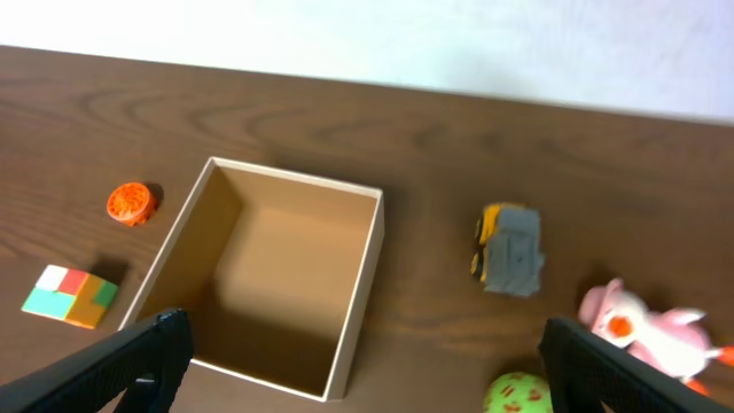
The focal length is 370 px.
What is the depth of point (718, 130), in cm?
47.7
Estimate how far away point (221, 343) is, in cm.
39.7
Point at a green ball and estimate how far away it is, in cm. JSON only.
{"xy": [518, 394], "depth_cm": 30.3}
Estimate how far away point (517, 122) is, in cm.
50.6
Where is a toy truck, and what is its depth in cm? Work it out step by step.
Location: (508, 259)
Edges: (503, 292), (516, 204)
Span in the image = √((516 − 503)² + (292 − 204)²) = 89 px
True span ≈ 9.0 cm
Distance = focal length × true span ÷ span in the image = 370 × 9.0 ÷ 89 = 37.4 cm
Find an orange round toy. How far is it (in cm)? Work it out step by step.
Location: (131, 202)
Edges: (112, 193), (151, 213)
Span in the image = √((151 − 112)² + (213 − 193)²) = 44 px
True span ≈ 5.6 cm
Distance = focal length × true span ÷ span in the image = 370 × 5.6 ÷ 44 = 47.1 cm
